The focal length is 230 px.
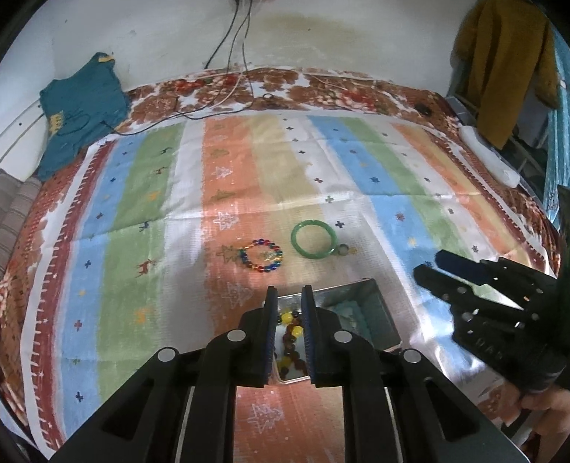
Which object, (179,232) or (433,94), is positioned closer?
(179,232)

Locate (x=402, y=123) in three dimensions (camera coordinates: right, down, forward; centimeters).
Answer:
(47.4, -44.3, 75.5)

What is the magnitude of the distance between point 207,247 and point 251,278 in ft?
0.280

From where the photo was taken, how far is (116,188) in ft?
1.298

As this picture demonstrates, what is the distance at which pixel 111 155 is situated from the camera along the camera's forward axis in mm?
468

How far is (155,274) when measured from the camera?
292mm

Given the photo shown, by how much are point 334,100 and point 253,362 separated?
91.2 centimetres

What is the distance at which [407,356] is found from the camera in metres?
0.062

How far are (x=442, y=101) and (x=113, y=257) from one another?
4.760 ft

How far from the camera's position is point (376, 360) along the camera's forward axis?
6.1 cm

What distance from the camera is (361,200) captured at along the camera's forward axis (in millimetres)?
423

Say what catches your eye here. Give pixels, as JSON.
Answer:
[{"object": "yellow-and-brown bead bracelet", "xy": [290, 333]}]

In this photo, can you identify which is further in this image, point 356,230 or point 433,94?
point 433,94

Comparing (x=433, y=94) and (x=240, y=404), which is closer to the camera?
(x=240, y=404)

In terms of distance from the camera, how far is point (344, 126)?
640 millimetres

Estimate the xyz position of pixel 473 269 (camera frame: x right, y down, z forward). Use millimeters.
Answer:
(156, 30, 138)

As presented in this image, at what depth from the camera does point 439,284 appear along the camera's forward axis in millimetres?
130

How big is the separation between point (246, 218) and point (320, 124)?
427mm
